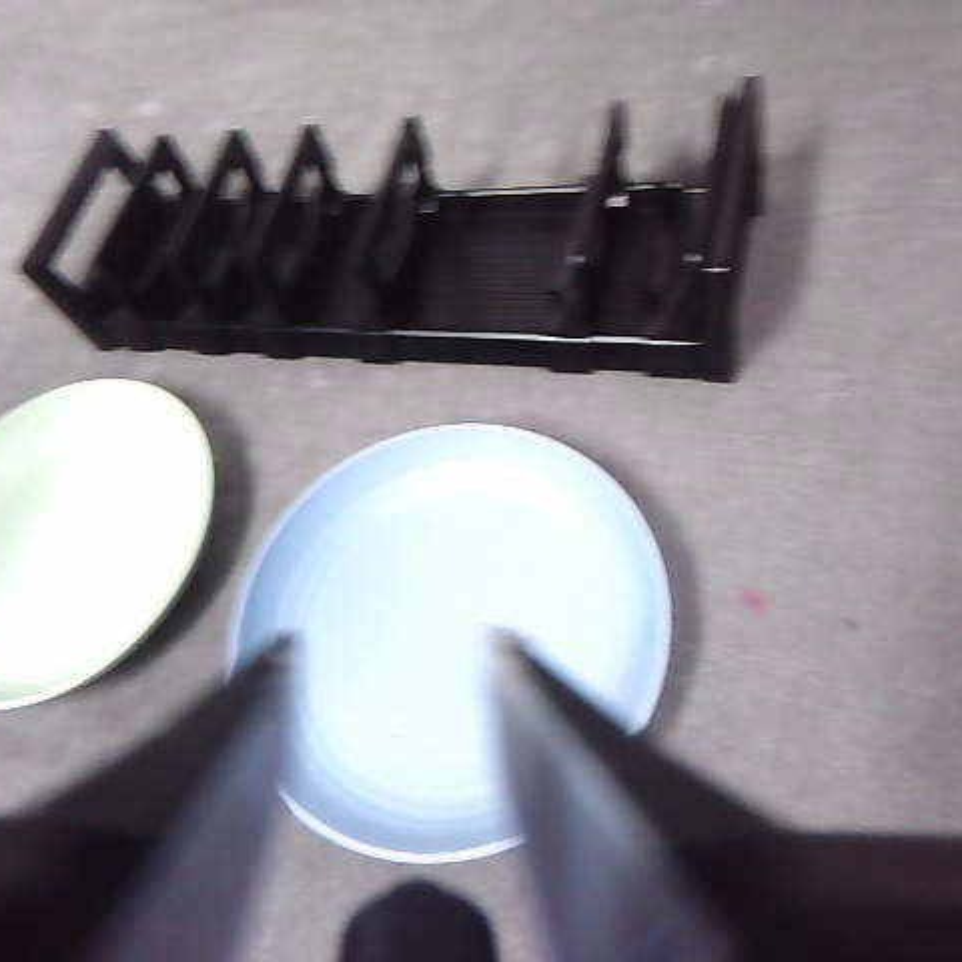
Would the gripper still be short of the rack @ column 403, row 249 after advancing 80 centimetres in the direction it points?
no
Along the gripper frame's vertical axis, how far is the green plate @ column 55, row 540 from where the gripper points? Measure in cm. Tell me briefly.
Move 15.2 centimetres down.
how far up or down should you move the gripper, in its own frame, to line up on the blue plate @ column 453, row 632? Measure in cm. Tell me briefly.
Move 14.5 centimetres down.
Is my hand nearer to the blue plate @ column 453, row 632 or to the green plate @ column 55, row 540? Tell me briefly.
The blue plate is the nearer one.
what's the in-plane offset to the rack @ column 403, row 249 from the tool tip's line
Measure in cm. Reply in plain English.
Needs 0.1 centimetres to the left and 0.7 centimetres up to point at the rack @ column 403, row 249.
